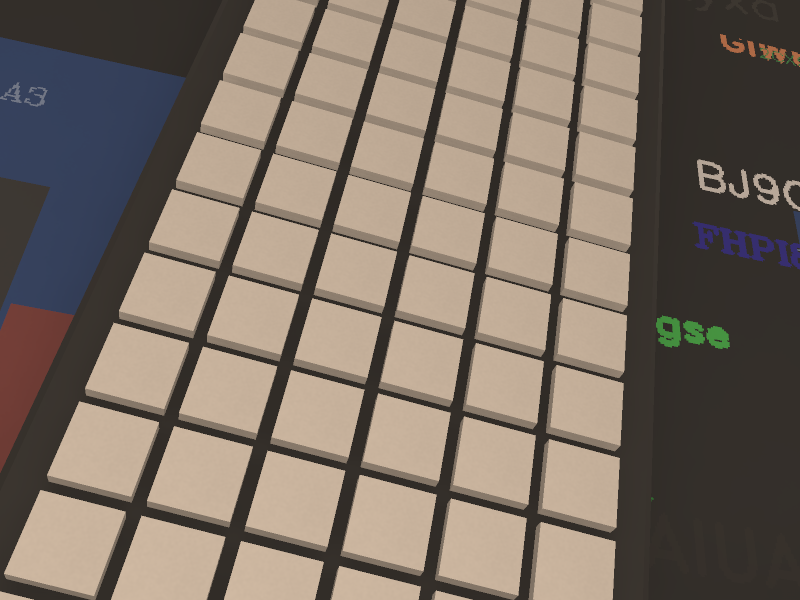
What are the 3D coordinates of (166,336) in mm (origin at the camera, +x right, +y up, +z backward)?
(-50, -8, -199)

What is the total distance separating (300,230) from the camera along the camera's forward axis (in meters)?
0.218

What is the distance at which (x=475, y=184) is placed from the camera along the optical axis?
0.779ft

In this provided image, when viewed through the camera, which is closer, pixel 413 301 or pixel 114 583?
pixel 114 583

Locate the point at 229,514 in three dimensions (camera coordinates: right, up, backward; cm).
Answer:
(-3.2, -4.1, -17.8)

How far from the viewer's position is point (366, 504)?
0.606 feet

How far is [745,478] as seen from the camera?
22.6 centimetres

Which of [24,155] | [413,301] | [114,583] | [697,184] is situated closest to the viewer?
[114,583]

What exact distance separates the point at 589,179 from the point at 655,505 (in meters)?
0.085

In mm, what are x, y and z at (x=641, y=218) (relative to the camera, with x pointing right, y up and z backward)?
(63, 21, -247)

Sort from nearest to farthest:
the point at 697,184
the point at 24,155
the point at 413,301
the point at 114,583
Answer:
the point at 114,583 < the point at 413,301 < the point at 24,155 < the point at 697,184

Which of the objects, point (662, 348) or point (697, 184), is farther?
point (697, 184)

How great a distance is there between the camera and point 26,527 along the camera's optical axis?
16.9 cm

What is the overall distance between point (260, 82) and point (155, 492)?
0.113 m

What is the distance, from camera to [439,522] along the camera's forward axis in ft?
0.620

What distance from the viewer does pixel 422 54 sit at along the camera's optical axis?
26.0cm

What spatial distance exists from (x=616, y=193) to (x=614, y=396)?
0.211ft

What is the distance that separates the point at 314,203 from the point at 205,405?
59 mm

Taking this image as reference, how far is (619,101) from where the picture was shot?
10.48 inches

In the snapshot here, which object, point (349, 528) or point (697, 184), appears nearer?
point (349, 528)

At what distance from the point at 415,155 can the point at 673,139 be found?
0.095 metres

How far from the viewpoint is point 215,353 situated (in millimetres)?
196
